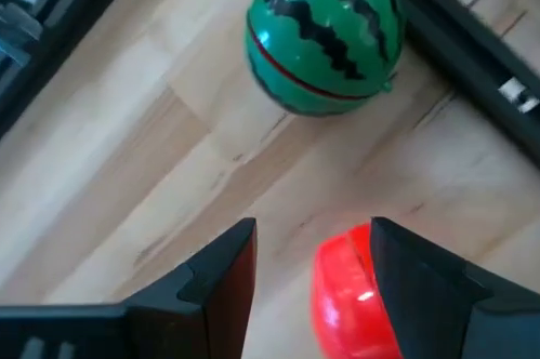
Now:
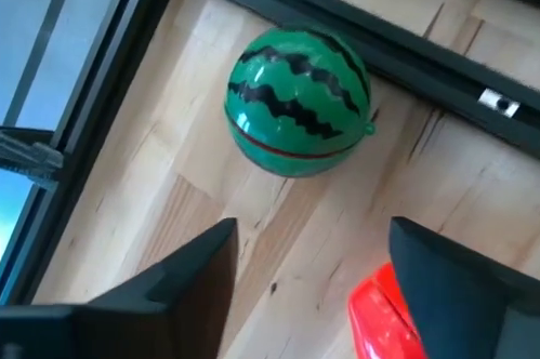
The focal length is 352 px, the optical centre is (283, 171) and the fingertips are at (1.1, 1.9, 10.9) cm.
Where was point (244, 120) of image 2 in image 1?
[266, 34]
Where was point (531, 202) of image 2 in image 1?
[513, 201]
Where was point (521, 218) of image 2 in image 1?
[498, 214]
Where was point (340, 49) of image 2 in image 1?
out of view
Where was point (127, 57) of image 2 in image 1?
out of view
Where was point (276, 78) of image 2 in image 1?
out of view
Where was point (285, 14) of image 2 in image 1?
out of view
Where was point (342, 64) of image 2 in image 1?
[386, 5]
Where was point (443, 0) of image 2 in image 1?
out of view
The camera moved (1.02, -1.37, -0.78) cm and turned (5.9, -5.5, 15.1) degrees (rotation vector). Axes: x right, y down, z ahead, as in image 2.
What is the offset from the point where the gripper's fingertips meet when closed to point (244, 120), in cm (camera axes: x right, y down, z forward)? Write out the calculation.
Match in image 1: (266, 34)
Lens distortion: small
With the camera's turn undone = (266, 34) rotated by (-5.9, 5.5, -15.1) degrees = (270, 79)
Disparity in y = 79 − 120 = -41 px
Pixels from centre = 79 − 171 = -92 px
Depth = (focal length × move down − pixels from centre × move ahead) / disparity = (352 × (-1.37) − (-92) × (-0.78)) / (-41) = (-482.24 − 71.76) / (-41) = -554 / (-41) = 13.5 cm
Right of the camera = (x − centre x) × depth / focal length = (244 − 283) × 13.5 / 352 = -1.5 cm
Down from the camera = (y − centre y) × depth / focal length = (120 − 171) × 13.5 / 352 = -2.0 cm
From the fingertips = (right, down, depth) − fingertips = (-1.5, -2.0, 13.5) − (1.1, 1.9, 10.9) = (-2.6, -3.9, 2.6) cm
Is that point where the fingertips would close? no
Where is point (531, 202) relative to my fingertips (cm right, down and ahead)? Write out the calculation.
Match in image 1: (513, 201)
Lens distortion: small
With the camera's turn undone = (513, 201) rotated by (-5.9, 5.5, -15.1) degrees = (571, 170)
Disparity in x = 571 − 531 = 40 px
Pixels from centre = 571 − 283 = 288 px
Depth = (focal length × move right − pixels from centre × move ahead) / disparity = (352 × 1.02 − 288 × (-0.78)) / 40 = (359.04 − (-224.64)) / 40 = 583.68 / 40 = 14.6 cm
Right of the camera = (x − centre x) × depth / focal length = (531 − 283) × 14.6 / 352 = 10.3 cm
Down from the camera = (y − centre y) × depth / focal length = (202 − 171) × 14.6 / 352 = 1.3 cm
From the fingertips = (right, down, depth) − fingertips = (10.3, 1.3, 14.6) − (1.1, 1.9, 10.9) = (9.2, -0.6, 3.7) cm
Is that point where the fingertips would close? no
